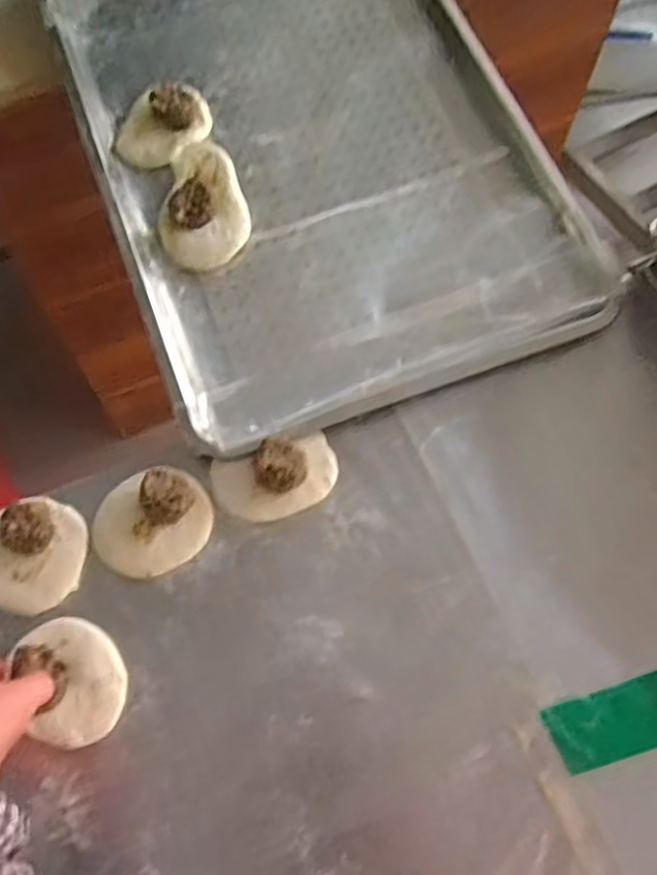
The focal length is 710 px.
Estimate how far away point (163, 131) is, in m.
0.673
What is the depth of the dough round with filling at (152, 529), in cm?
54.8
